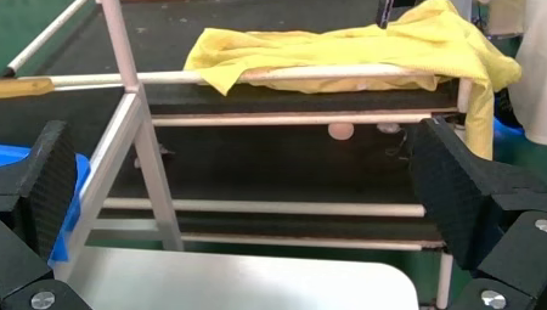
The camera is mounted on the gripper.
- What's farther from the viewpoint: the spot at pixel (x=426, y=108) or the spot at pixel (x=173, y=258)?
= spot at pixel (x=426, y=108)
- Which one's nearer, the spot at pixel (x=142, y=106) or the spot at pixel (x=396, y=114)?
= spot at pixel (x=142, y=106)
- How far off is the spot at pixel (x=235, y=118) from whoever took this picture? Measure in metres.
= 1.161
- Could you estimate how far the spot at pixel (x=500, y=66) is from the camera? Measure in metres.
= 1.370
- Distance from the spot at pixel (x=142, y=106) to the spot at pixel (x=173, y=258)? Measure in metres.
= 0.240
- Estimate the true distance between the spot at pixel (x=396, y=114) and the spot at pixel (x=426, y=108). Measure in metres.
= 0.084
